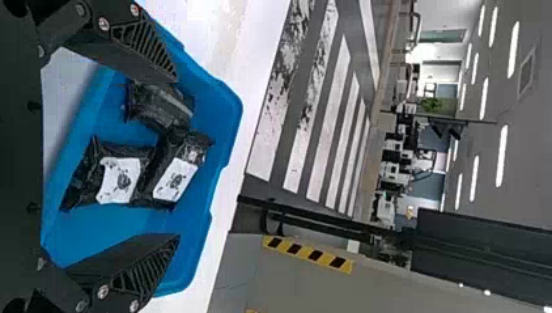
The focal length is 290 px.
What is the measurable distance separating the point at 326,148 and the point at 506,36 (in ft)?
20.33

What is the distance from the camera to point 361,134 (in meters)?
5.90

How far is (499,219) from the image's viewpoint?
16.837 feet

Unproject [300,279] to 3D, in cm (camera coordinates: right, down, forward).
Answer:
(19.6, 99.3, 228.5)

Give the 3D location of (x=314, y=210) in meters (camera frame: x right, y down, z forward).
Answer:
(0.511, 0.709, 3.749)

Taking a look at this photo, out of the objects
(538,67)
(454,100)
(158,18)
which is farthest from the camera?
(454,100)

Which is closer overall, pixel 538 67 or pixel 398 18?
pixel 538 67

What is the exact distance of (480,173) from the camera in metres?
6.91

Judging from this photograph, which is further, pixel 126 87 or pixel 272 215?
pixel 272 215

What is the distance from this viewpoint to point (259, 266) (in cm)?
244.5

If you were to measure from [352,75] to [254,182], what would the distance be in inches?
119.42

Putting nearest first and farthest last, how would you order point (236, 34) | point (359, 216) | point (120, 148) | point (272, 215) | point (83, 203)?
1. point (83, 203)
2. point (120, 148)
3. point (236, 34)
4. point (272, 215)
5. point (359, 216)

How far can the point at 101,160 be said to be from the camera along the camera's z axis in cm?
31.8

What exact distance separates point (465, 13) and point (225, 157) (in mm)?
11283

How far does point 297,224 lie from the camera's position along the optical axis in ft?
8.14

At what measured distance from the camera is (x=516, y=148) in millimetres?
4956

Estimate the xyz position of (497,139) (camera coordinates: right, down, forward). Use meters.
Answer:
(4.836, -0.371, 6.061)

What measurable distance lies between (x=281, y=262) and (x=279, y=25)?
206.2 cm

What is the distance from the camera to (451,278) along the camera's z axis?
1.40 metres

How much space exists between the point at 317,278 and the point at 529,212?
377.4 cm

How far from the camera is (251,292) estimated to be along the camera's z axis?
7.883 feet

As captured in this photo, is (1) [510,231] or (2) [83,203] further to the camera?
(1) [510,231]

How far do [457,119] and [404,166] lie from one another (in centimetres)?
385.7
